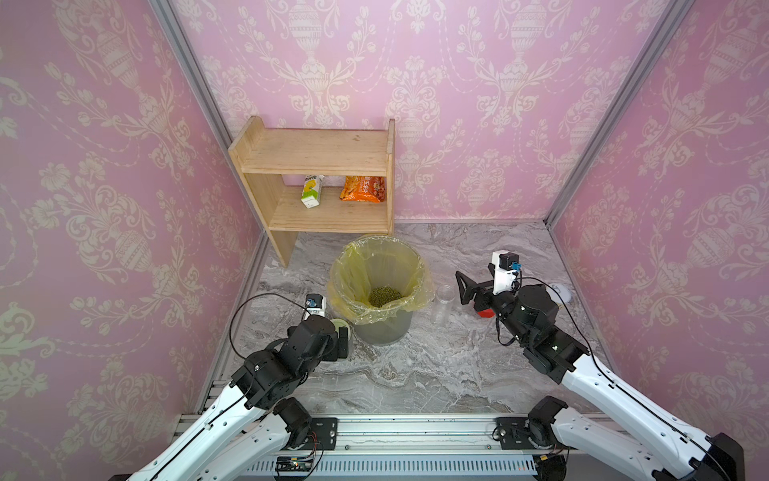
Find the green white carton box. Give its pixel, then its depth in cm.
(311, 197), 94.2 cm
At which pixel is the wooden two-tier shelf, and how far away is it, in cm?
(278, 208), 97.9 cm
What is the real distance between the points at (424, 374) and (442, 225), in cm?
59.9
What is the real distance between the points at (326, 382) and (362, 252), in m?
0.381
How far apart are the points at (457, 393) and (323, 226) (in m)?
0.621
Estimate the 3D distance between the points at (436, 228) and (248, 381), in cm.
89.6
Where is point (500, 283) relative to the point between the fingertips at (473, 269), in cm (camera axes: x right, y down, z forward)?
2.9, 2.5, -10.4
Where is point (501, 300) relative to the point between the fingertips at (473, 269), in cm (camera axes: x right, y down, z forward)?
3.3, 6.1, -10.2
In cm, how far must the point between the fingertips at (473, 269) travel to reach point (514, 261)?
14.2
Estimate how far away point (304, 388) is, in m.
0.829
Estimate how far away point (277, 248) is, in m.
1.001
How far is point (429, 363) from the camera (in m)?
0.869
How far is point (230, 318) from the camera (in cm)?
102.1
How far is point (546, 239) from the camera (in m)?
1.177
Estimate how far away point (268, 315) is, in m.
0.967
